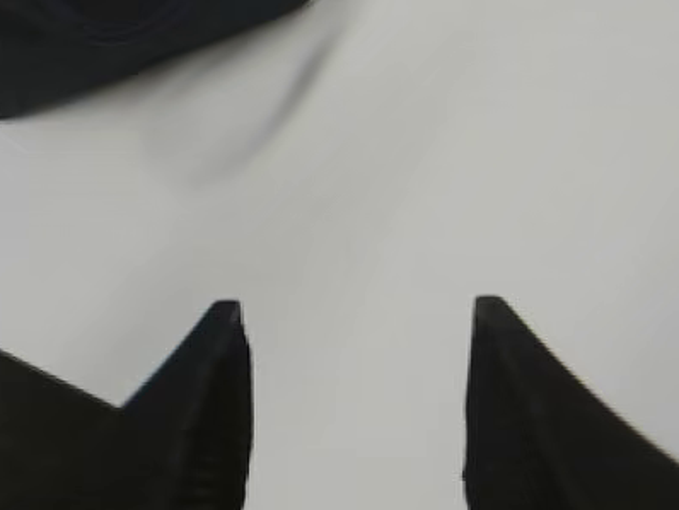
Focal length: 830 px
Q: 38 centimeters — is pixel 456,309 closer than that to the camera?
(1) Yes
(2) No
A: 2
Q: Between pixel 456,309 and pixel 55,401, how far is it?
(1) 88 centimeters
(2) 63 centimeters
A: 1
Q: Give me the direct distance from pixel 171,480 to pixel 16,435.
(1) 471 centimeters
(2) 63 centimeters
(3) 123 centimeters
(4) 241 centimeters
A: 3
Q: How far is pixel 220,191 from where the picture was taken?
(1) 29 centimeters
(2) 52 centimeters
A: 2
